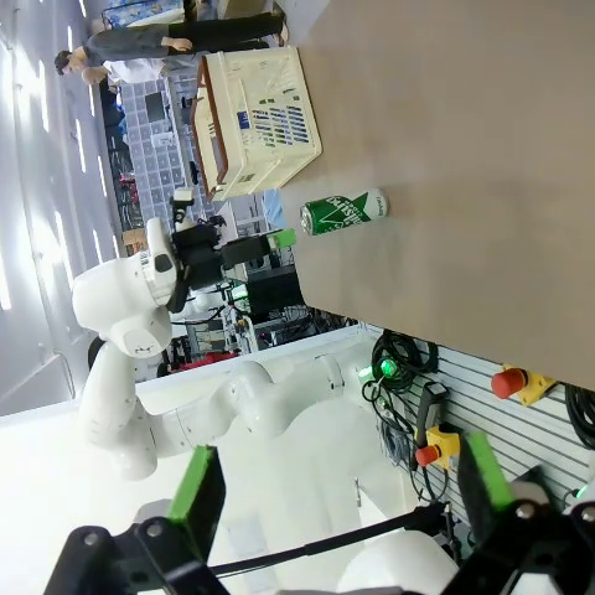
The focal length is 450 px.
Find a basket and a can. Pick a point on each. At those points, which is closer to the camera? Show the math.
Basket: pixel (252, 118), depth ~ 80.1 cm
Can: pixel (324, 216), depth ~ 64.3 cm
Comparison: 64.3 < 80.1
Closer to the camera: can
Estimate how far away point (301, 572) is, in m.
1.728
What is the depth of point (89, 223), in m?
5.395
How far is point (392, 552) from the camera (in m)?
0.338
